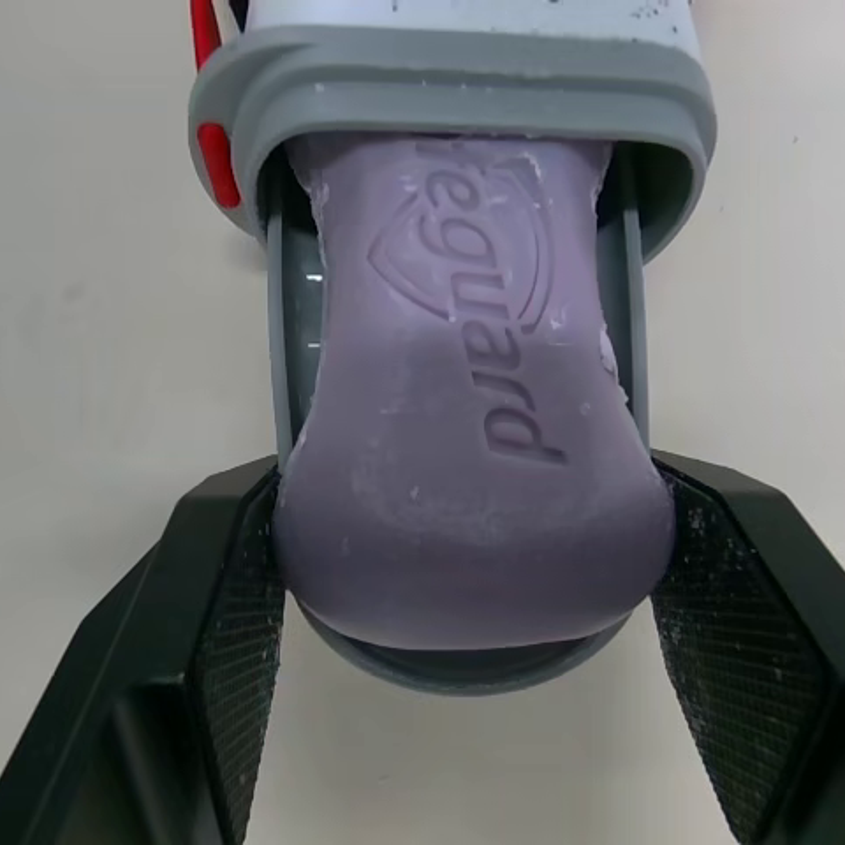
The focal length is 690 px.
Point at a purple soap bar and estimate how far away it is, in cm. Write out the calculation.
Location: (476, 500)
Edges: (470, 648), (485, 140)
Size in pixels = sqrt((485 - 470)**2 + (648 - 140)**2) = 508 px
Physical size ~ 6.0 cm
Distance from the camera = focal length * physical size / size in pixels = 690 * 6.0 / 508 = 8.1 cm
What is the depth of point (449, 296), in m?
0.08
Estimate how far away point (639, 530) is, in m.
0.08
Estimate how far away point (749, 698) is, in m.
0.07
